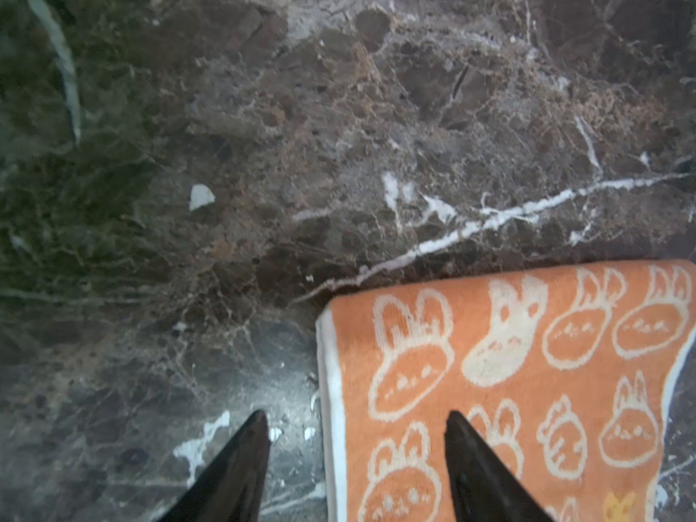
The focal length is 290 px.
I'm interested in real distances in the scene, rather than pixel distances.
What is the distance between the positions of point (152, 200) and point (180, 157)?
1.9cm

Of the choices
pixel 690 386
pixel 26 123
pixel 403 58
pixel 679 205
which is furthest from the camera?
pixel 690 386

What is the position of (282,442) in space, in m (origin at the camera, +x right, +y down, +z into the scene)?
(-0.032, 0.083, 0.145)

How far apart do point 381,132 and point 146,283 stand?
0.388ft

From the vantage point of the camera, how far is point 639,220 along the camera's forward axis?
0.19 metres

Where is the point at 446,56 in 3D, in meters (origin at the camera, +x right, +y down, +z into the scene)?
(0.048, -0.094, 0.142)

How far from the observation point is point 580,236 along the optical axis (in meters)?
0.18

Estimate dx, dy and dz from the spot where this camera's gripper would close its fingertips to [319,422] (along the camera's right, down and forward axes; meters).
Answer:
(-0.015, 0.026, 0.055)

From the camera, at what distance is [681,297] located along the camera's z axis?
185 millimetres

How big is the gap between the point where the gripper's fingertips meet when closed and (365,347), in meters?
0.03

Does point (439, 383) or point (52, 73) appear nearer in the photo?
point (52, 73)

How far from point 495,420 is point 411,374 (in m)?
0.08

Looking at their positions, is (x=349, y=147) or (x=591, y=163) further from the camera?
(x=591, y=163)

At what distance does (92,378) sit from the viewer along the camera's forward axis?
0.12m

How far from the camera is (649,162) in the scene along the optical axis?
0.614ft

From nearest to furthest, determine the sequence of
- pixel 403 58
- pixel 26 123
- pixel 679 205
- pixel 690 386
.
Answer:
1. pixel 26 123
2. pixel 403 58
3. pixel 679 205
4. pixel 690 386

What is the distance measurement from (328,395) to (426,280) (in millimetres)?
74

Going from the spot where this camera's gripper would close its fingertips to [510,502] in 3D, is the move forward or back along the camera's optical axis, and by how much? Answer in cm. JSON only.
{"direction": "back", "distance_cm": 3.6}

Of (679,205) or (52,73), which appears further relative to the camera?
(679,205)

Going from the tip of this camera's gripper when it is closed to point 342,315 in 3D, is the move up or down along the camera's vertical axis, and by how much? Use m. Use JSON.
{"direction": "up", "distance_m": 0.029}

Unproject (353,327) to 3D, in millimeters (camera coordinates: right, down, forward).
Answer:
(2, 26, 123)

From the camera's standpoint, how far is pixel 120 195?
114 millimetres

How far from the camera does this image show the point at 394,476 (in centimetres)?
15.8

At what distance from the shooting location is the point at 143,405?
0.12 metres

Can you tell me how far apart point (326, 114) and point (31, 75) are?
10.4cm

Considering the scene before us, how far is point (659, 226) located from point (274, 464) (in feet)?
0.93

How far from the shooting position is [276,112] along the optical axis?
0.12 meters
